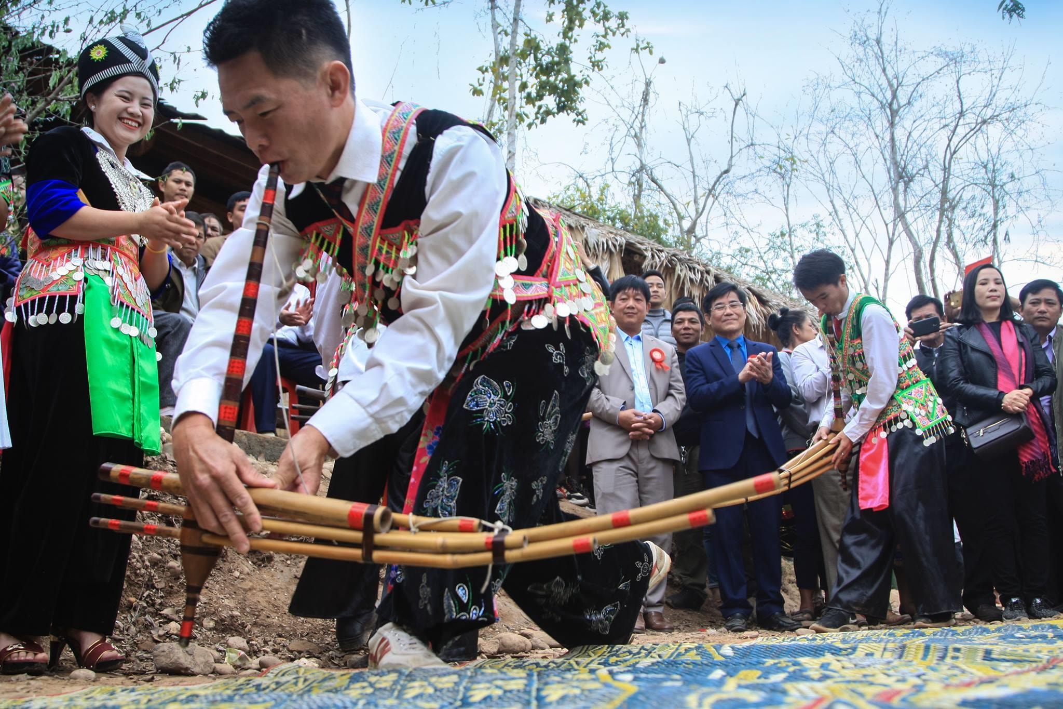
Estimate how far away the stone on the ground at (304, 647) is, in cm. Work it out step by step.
Edges: (287, 646), (321, 649)
Physical size ≈ 13.4 cm
Size in pixels = √((321 − 287)² + (649 − 646)²) = 34 px
Focal length ≈ 920 px
Depth = focal length × physical size / size in pixels = 920 × 13.4 / 34 = 362.6 cm
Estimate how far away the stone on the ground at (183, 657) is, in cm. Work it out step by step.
Edges: (152, 658), (214, 658)
Physical size ≈ 19.2 cm
Size in pixels = 214 − 152 = 62 px
Depth = focal length × physical size / size in pixels = 920 × 19.2 / 62 = 284.9 cm
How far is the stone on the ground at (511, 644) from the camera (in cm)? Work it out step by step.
Edges: (497, 643), (531, 643)
Physical size ≈ 14.8 cm
Size in pixels = 531 − 497 = 34 px
Depth = focal length × physical size / size in pixels = 920 × 14.8 / 34 = 400.5 cm
